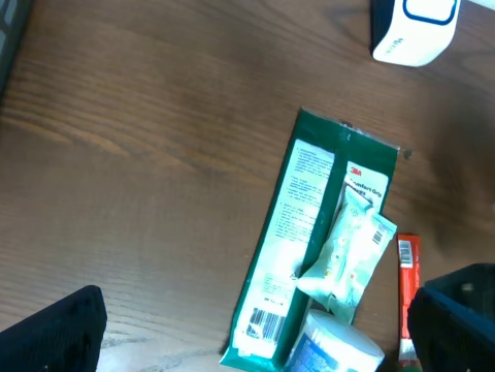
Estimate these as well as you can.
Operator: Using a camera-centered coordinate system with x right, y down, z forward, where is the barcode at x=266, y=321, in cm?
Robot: (1.4, 14.5, 36.0)
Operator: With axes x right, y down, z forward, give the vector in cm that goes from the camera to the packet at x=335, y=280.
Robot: (8.6, 9.8, 35.2)
